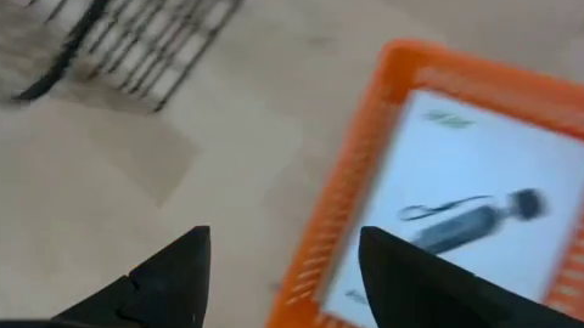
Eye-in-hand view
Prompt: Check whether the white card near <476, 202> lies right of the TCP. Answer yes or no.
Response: yes

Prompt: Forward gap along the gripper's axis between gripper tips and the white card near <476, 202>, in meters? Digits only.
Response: 0.067

